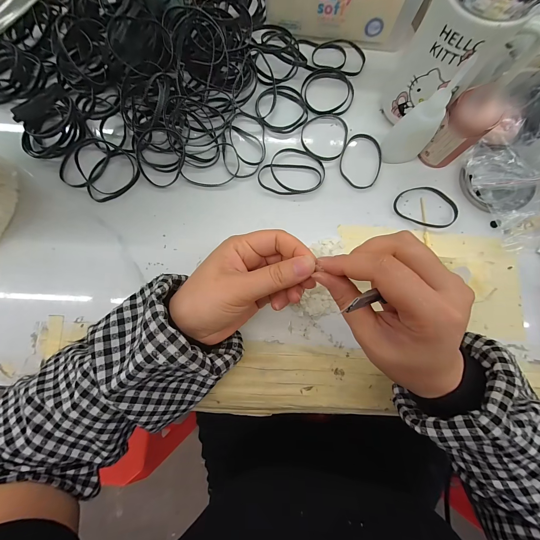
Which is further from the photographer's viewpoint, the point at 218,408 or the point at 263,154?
the point at 263,154

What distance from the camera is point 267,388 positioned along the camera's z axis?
0.241m

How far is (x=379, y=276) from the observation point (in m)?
0.134

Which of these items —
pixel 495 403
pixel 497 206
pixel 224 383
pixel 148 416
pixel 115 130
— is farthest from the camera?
pixel 115 130

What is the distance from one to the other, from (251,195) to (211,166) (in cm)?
6.0

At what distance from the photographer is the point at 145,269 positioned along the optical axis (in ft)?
0.880

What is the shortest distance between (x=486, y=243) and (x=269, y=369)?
10.86 inches

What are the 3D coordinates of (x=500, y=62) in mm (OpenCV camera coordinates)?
(230, -207, 238)

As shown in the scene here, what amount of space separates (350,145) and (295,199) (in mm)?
95

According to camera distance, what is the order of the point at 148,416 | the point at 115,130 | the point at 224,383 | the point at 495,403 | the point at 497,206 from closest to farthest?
the point at 495,403
the point at 148,416
the point at 224,383
the point at 497,206
the point at 115,130

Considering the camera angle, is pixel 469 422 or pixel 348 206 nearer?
pixel 469 422

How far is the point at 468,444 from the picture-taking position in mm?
188

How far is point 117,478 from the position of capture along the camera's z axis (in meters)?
0.480

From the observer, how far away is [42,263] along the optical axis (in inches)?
10.58

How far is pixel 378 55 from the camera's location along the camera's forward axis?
0.299 meters

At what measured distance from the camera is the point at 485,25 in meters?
0.183

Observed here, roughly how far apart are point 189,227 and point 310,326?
0.177 m

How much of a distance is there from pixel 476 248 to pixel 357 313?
0.206 m

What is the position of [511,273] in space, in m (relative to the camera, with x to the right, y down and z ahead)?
(0.268, 0.004, 0.265)

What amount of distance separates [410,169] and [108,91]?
37.9 cm

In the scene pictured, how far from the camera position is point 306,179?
278mm

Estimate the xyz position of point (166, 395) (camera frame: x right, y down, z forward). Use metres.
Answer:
(-0.085, 0.103, 0.196)

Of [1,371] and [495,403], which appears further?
[1,371]
